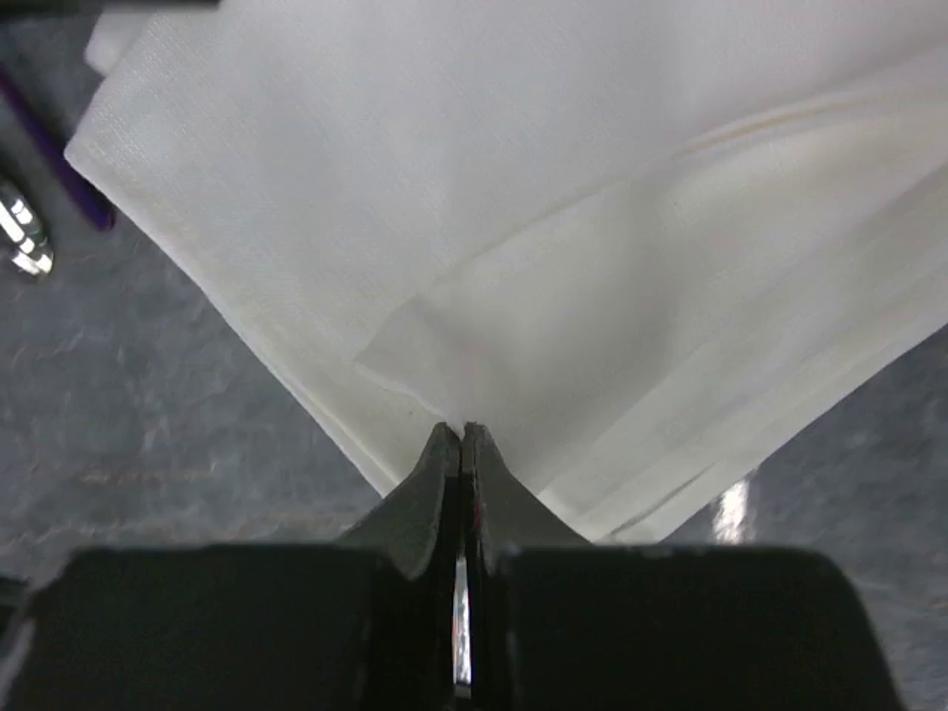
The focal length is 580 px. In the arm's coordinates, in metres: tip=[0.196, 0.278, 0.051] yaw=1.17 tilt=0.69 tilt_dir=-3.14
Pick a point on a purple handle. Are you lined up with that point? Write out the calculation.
Purple handle: at (91, 200)
Going straight down, the gripper lands at: (500, 397)
Error right in the picture ≈ -0.157 m
Error up in the picture ≈ 0.062 m
Picture right, in the arm's axes = (cos(yaw), sin(yaw)) = (cos(1.17), sin(1.17)) = (0.390, 0.921)
Picture up, in the arm's axes = (-sin(yaw), cos(yaw)) = (-0.921, 0.390)
Move = error right * picture right + error up * picture up = -0.157 * (0.390, 0.921) + 0.062 * (-0.921, 0.390) = (-0.118, -0.120) m
New position = tip + move = (0.196, 0.278) + (-0.118, -0.120) = (0.078, 0.158) m
Length of the move = sqrt((-0.118)^2 + (-0.120)^2) = 0.168 m
Lined up (within 0.02 m)? 0.168 >= 0.02, so no
